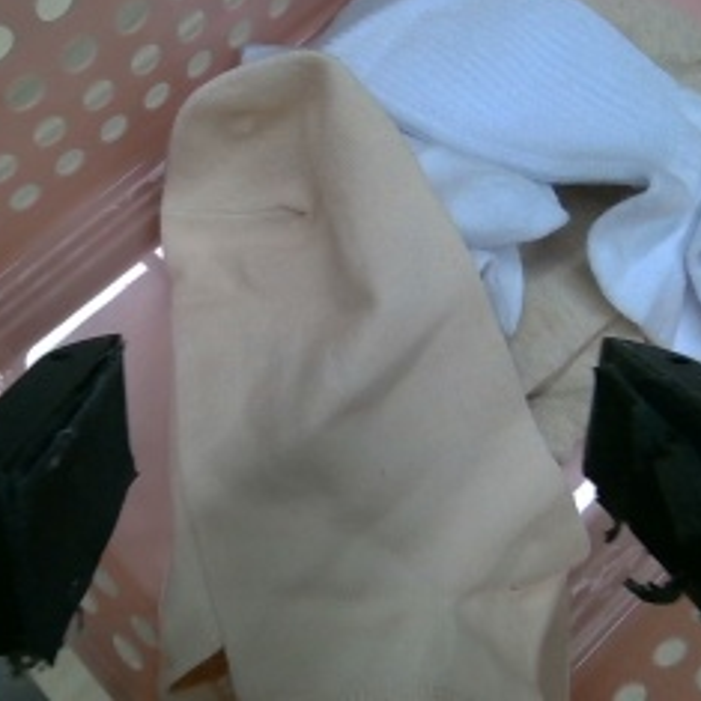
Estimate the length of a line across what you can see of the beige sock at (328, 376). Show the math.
Physical size ≈ 8.1 cm
Edge pixels: (175, 377), (518, 375)
Apparent size = √((518 − 175)² + (377 − 375)²) = 343 px
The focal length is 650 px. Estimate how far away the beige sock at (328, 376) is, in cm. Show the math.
Distance = focal length × physical size / apparent size = 650 × 8.1 / 343 = 15.3 cm
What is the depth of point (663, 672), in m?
0.154
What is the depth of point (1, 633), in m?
0.069
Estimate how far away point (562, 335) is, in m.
0.167
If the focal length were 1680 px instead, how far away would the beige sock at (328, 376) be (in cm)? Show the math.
Distance = focal length × physical size / apparent size = 1680 × 8.1 / 343 = 39.7 cm
